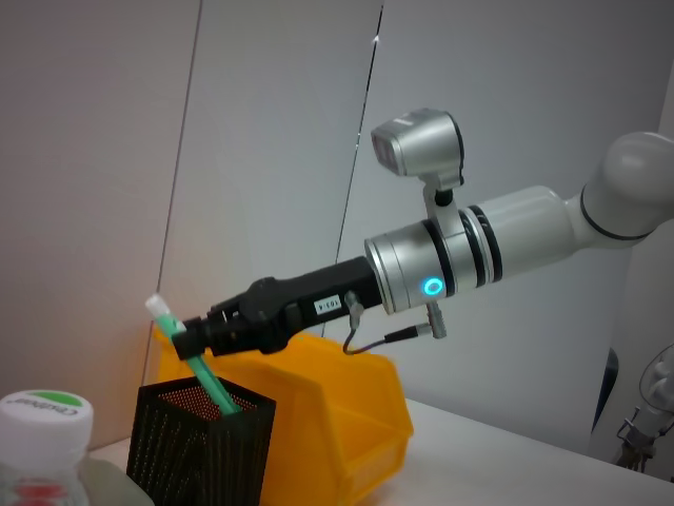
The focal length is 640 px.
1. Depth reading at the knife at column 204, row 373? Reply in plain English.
The camera sees the knife at column 204, row 373 at a depth of 45.9cm.
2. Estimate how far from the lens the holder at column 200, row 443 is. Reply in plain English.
From the viewpoint of this photo, the holder at column 200, row 443 is 41.9cm away.
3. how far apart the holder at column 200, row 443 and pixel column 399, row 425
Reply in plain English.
In the real scene, the holder at column 200, row 443 and pixel column 399, row 425 are separated by 24.6cm, point to point.
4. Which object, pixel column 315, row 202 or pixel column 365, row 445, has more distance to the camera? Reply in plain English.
Between pixel column 315, row 202 and pixel column 365, row 445, the object deeper in the scene is pixel column 315, row 202.
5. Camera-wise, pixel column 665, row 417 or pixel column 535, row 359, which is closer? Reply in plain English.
Of pixel column 665, row 417 and pixel column 535, row 359, nearest the camera position is pixel column 535, row 359.
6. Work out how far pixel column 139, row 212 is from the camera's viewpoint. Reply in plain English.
The depth at pixel column 139, row 212 is 57.8cm.
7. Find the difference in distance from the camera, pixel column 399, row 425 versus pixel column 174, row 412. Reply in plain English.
Behind pixel column 174, row 412, at a greater camera distance, sits pixel column 399, row 425, by 17.9cm.
